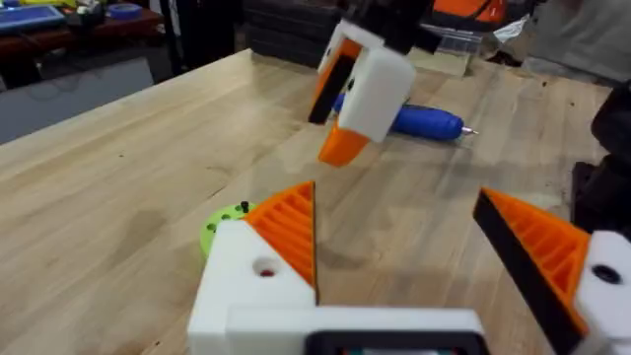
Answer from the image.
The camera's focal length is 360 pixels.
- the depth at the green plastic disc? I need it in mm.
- 387mm
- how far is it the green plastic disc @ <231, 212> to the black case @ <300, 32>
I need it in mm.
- 514mm
